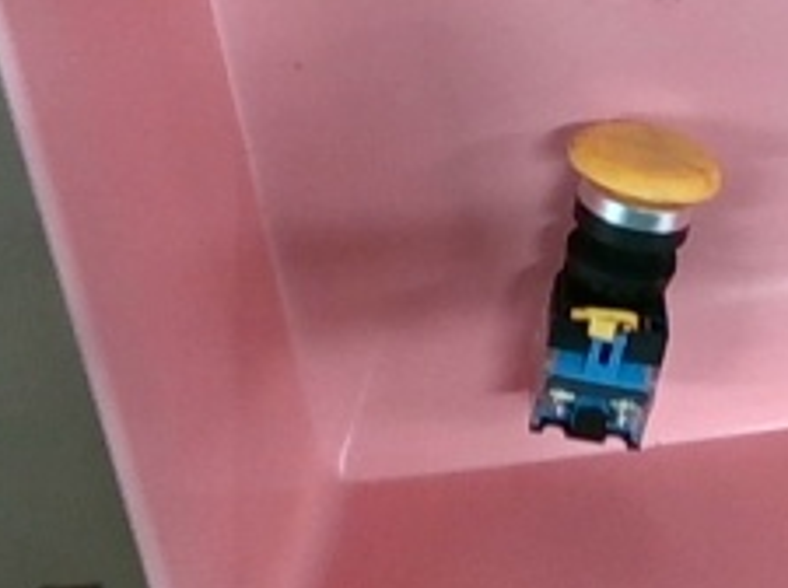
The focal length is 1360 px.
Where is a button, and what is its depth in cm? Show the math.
Pixel: (621, 281)
Endpoints: (607, 443), (648, 124)
Size in the image = sqrt((648 - 607)**2 + (443 - 124)**2) = 322 px
Actual size ~ 8.3 cm
Distance = focal length * actual size / size in the image = 1360 * 8.3 / 322 = 35.1 cm
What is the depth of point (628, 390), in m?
0.34
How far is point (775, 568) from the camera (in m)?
0.34
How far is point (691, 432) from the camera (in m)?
0.39
